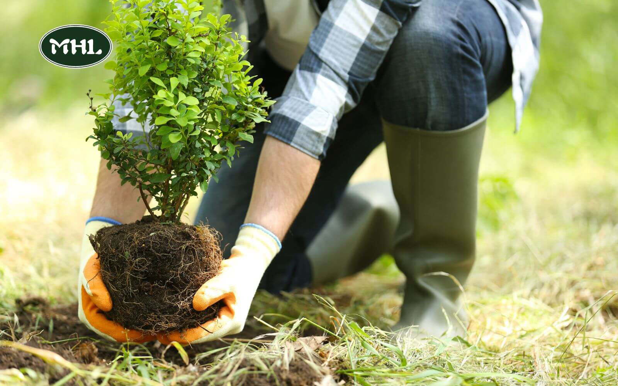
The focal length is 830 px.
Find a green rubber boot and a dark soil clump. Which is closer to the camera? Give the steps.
Green rubber boot: at (434, 222), depth ≈ 153.4 cm
Dark soil clump: at (157, 273), depth ≈ 122.4 cm
Depths: 122.4 < 153.4
Closer to the camera: dark soil clump
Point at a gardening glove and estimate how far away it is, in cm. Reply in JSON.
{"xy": [231, 286], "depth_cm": 124.0}
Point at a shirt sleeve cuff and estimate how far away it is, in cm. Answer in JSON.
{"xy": [302, 126], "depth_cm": 133.3}
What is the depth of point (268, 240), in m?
1.313
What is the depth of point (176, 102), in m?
1.176
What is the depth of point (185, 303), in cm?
122.4
